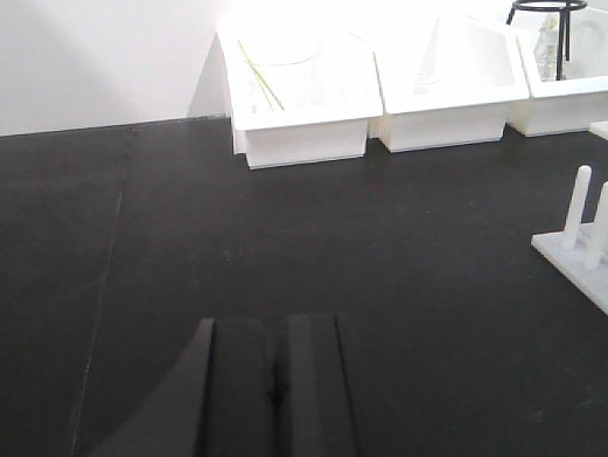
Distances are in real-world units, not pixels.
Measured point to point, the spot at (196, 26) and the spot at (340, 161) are 28.6 centimeters apart.
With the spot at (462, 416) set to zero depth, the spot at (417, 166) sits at 29.1 centimeters.
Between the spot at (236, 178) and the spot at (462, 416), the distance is 36.3 centimeters.
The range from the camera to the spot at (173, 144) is 70.3 centimeters.
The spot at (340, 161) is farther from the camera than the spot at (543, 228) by 14.1 centimeters.
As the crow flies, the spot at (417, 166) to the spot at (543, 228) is 15.7 centimeters.
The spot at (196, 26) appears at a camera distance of 74.5 centimeters.
